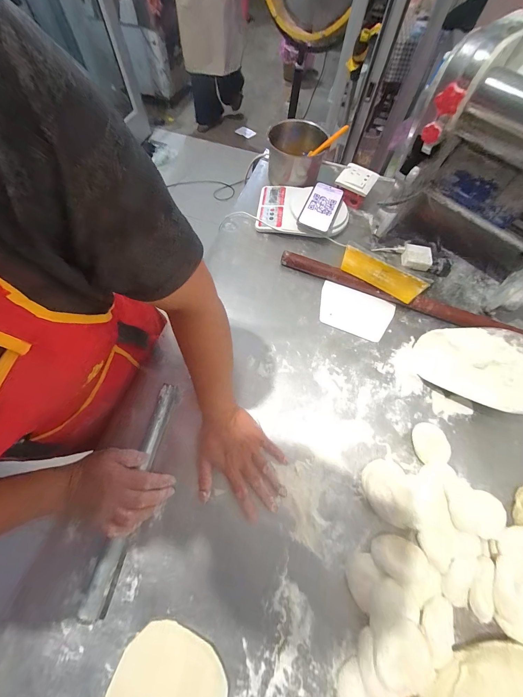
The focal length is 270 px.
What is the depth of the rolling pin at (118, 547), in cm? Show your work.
Edges: (176, 386), (87, 625)
Physical span ≈ 37.7 cm
Apparent span = √((176 − 87)² + (625 − 386)²) = 255 px
Distance = focal length × physical span / apparent span = 270 × 37.7 / 255 = 39.9 cm
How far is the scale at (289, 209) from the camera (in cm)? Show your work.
Edges: (257, 206), (348, 217)
Physical span ≈ 22.6 cm
Apparent span = √((348 − 257)² + (217 − 206)²) = 92 px
Distance = focal length × physical span / apparent span = 270 × 22.6 / 92 = 66.3 cm
